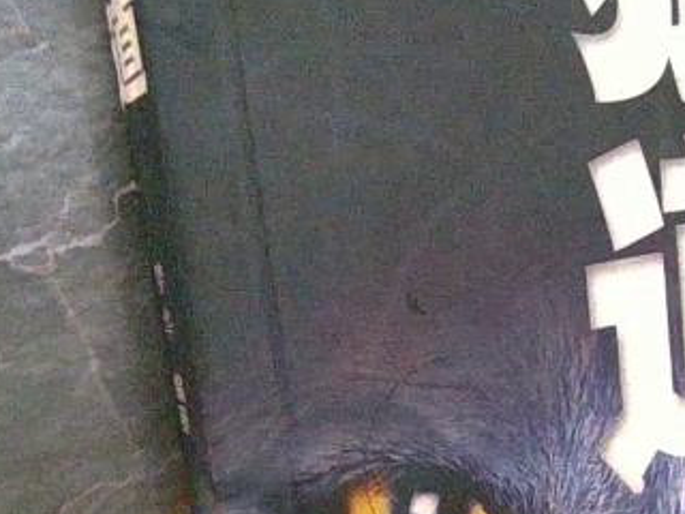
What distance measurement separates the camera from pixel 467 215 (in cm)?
9.1

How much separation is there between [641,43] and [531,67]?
0.017 meters

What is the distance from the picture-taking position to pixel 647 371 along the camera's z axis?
0.340ft

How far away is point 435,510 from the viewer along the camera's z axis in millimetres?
88

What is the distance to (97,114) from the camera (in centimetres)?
8.7

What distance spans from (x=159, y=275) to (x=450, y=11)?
4.0cm

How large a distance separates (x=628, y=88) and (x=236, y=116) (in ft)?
0.161

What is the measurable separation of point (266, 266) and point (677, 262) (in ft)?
0.182

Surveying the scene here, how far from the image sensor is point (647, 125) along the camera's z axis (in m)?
0.102

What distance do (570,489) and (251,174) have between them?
5.3 centimetres

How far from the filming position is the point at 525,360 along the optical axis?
0.310 feet

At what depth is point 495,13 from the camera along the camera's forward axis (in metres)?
0.092

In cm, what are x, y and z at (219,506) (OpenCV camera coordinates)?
(-1.2, 2.4, 8.0)

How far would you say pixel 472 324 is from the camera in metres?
0.091

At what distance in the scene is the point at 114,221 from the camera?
87mm

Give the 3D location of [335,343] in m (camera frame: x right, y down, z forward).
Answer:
(-0.001, 0.009, 0.084)

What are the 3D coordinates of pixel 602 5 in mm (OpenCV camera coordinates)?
(31, -29, 99)
